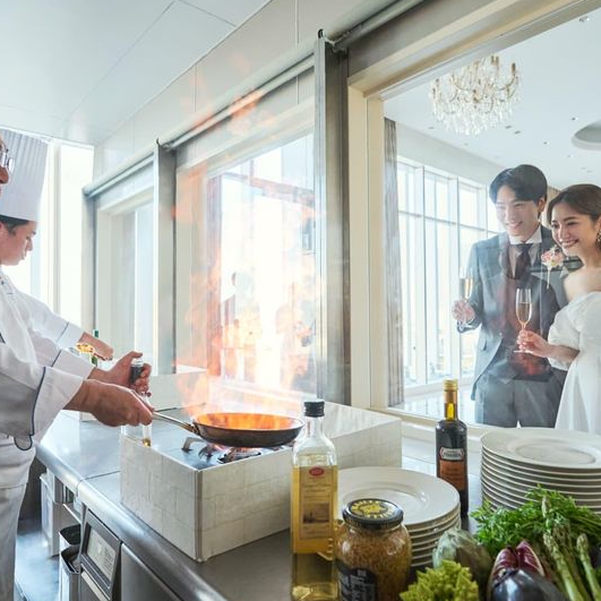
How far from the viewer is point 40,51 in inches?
89.9

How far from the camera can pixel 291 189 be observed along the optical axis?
206 centimetres

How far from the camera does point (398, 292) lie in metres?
1.65

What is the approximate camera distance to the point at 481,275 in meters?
1.36

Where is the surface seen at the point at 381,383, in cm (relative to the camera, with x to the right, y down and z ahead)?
(28, 28, 167)

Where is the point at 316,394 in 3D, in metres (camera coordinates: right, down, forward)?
(0.06, 0.32, 1.64)

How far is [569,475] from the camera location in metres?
0.83

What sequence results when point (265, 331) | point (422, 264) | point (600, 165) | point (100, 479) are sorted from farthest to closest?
point (265, 331)
point (422, 264)
point (100, 479)
point (600, 165)

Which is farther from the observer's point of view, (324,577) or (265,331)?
(265,331)

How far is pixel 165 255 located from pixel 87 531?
1.66m

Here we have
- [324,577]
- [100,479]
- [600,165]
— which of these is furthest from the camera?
[100,479]

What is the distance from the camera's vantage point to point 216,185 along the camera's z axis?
2619 millimetres

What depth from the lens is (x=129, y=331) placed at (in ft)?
11.8

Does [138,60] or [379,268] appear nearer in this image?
[379,268]

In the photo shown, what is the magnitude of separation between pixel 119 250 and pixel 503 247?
10.2 feet

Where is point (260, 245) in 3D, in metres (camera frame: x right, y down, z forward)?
(-0.18, -0.25, 2.25)

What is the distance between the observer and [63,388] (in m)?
1.07

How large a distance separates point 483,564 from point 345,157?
1306 millimetres

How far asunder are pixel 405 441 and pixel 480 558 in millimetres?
868

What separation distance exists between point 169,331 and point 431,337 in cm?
160

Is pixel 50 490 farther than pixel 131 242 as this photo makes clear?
No

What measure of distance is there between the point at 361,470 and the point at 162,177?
213cm

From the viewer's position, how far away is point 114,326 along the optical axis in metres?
3.73
